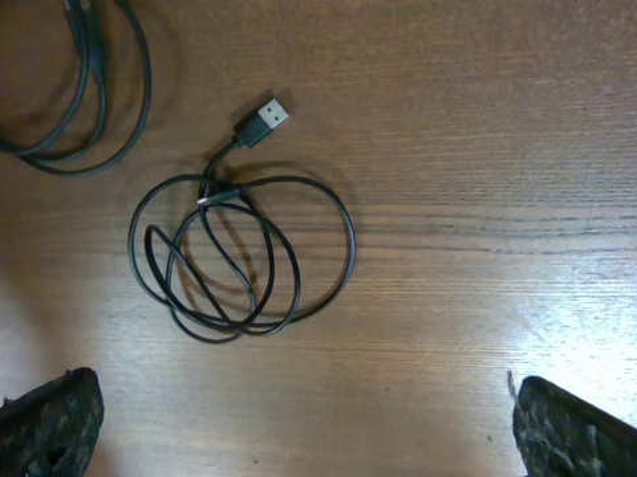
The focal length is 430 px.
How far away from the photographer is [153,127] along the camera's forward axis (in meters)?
0.26

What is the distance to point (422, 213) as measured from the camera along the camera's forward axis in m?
0.25

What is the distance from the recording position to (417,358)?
0.946ft

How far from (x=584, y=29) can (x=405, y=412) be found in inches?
10.05

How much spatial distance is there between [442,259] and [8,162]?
0.29 m

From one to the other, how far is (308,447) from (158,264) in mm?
183

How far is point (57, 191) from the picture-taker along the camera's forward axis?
11.07 inches

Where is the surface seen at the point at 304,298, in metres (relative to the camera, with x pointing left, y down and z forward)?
(0.009, 0.040, 0.283)

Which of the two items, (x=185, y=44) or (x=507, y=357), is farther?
(x=507, y=357)

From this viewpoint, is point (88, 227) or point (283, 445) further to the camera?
point (283, 445)

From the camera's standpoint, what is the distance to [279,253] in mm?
274

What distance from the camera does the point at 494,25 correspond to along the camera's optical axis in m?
0.21

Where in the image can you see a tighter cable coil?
(223, 259)

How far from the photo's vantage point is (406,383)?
29.8 cm

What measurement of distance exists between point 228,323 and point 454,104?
200 mm

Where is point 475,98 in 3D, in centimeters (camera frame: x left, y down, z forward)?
(-8.1, -7.2, 22.2)

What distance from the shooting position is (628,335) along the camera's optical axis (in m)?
0.26

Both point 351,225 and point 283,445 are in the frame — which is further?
point 283,445

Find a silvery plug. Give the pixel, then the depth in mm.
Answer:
[270,118], 238 mm
